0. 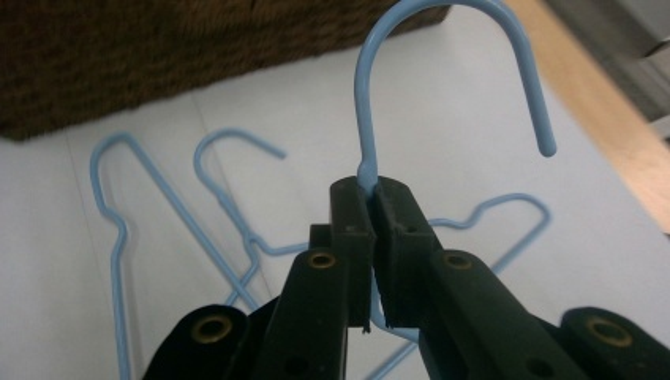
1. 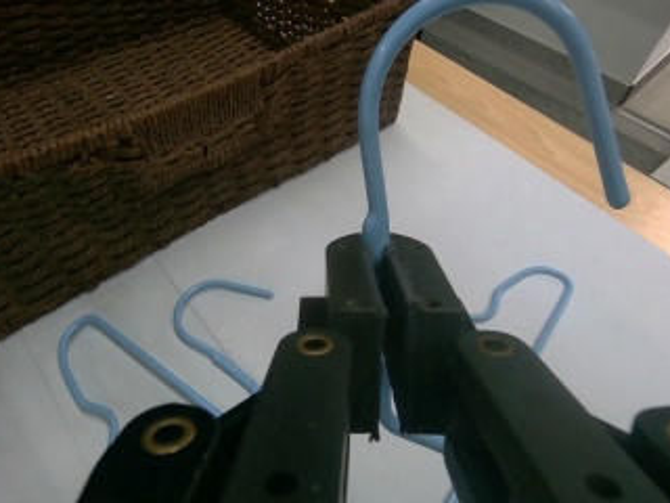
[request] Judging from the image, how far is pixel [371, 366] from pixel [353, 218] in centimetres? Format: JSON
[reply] {"estimate_cm": 27.3}
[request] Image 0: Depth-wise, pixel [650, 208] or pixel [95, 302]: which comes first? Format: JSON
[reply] {"estimate": "pixel [95, 302]"}
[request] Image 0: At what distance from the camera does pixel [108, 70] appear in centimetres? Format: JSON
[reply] {"estimate_cm": 21.9}
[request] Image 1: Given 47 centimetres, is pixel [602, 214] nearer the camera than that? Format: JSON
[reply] {"estimate": true}
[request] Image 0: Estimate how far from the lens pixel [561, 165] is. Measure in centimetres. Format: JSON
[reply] {"estimate_cm": 28.6}
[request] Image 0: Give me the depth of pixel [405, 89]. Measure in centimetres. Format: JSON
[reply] {"estimate_cm": 29.5}
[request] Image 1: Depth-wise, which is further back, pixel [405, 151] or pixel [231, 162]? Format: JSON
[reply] {"estimate": "pixel [405, 151]"}
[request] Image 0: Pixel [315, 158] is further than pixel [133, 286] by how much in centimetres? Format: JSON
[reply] {"estimate_cm": 4.7}
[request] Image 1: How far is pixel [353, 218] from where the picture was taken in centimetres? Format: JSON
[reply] {"estimate_cm": 34.8}
